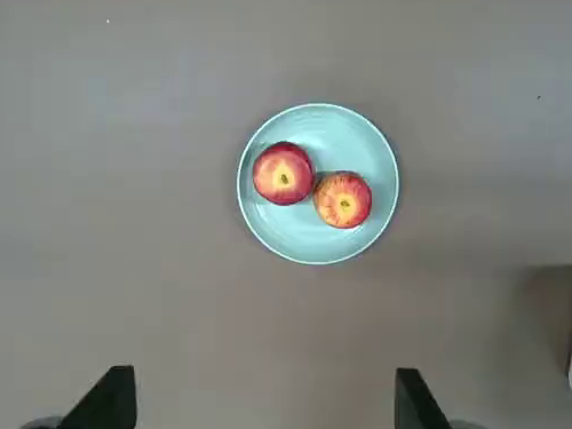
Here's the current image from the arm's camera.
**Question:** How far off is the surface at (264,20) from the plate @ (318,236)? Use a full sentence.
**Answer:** The distance of the plate @ (318,236) from the surface at (264,20) is about 10.9 in.

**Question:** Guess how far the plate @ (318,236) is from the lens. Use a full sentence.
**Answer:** The plate @ (318,236) sits 22.8 in from the camera.

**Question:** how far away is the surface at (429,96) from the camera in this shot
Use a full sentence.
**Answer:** The distance from the camera to the surface at (429,96) is 21.8 in.

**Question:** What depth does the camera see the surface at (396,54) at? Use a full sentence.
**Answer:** The depth of the surface at (396,54) is 21.5 in.

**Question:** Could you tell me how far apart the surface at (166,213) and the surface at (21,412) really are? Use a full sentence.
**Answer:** Measured in 3D, the distance from the surface at (166,213) to the surface at (21,412) is 15.3 in.

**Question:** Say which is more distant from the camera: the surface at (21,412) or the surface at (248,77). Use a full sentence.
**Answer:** Between the surface at (21,412) and the surface at (248,77), the more distant from the lens is the surface at (21,412).

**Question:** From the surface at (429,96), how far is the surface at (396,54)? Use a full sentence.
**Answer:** The straight-line distance between the surface at (429,96) and the surface at (396,54) is 2.6 in.

